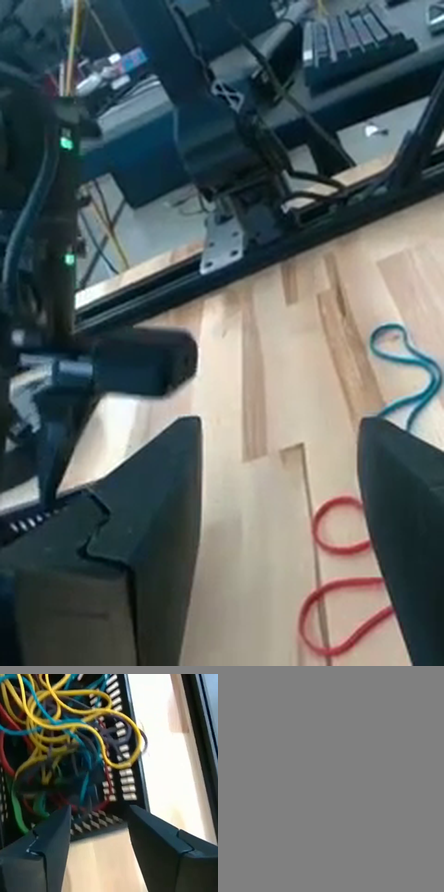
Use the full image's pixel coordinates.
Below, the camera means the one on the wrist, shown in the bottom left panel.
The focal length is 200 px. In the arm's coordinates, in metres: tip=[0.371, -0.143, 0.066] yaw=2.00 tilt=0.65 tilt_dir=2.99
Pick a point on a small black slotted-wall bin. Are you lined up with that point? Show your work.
Small black slotted-wall bin: pixel (2, 803)
Spot straight below the gripper: (75, 815)
Error right in the image ≈ -0.053 m
Error up in the image ≈ 0.007 m
Image right, in the arm's axes = (cos(yaw), sin(yaw)) = (cos(2.00), sin(2.00)) = (-0.416, 0.909)
Image up, in the arm's axes = (-sin(yaw), cos(yaw)) = (-0.909, -0.416)
Move = error right × image right + error up × image up = -0.053 × (-0.416, 0.909) + 0.007 × (-0.909, -0.416) = (0.016, -0.051) m
New position = tip + move = (0.371, -0.143) + (0.016, -0.051) = (0.387, -0.194) m
Length of the move = √(0.016² + (-0.051)²) = 0.053 m
Lined up (within 0.02 m)? 0.053 ≥ 0.02, so no
